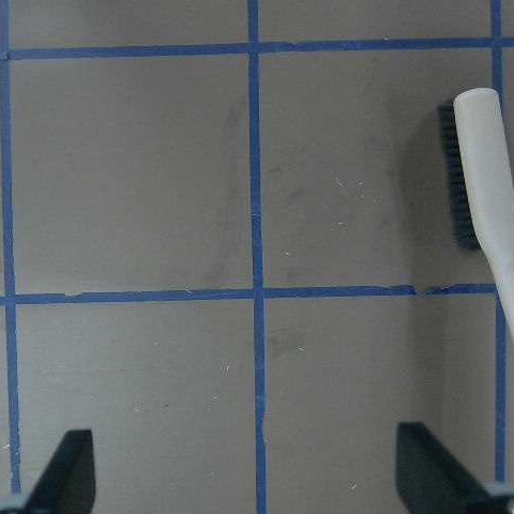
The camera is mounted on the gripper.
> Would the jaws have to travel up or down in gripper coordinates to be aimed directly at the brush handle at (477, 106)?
up
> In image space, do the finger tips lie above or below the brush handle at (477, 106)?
below
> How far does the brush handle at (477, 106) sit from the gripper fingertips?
approximately 15.5 in
